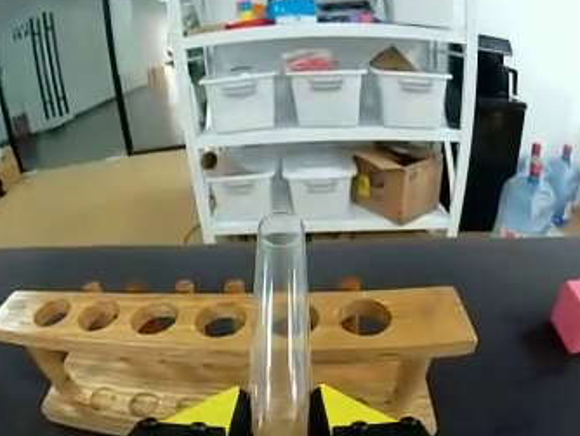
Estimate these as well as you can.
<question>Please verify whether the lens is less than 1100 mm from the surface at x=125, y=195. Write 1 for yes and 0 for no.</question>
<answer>0</answer>
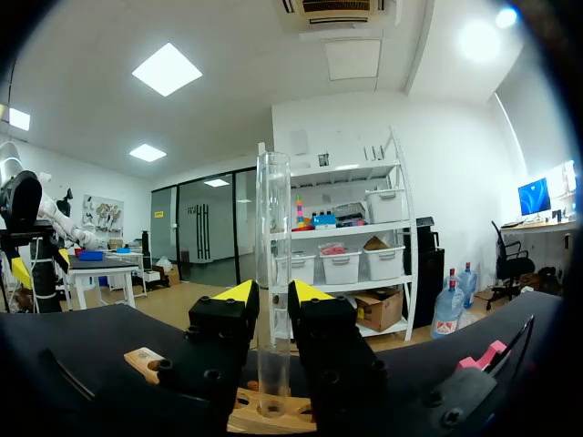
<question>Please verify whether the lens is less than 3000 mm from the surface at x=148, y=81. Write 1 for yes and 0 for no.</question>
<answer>1</answer>
